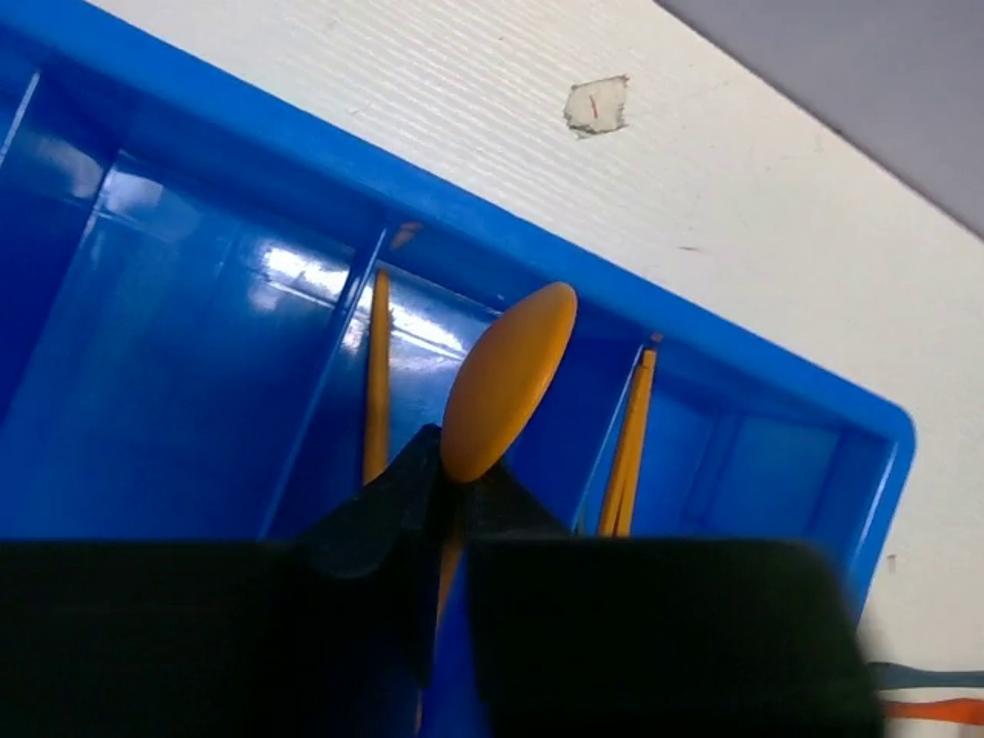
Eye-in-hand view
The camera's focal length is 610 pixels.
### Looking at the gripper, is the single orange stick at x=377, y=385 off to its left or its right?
left

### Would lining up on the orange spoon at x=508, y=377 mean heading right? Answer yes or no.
yes

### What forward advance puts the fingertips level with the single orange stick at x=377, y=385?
about 5.0 cm

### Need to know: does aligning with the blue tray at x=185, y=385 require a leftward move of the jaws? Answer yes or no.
yes

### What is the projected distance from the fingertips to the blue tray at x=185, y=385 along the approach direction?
about 4.0 cm

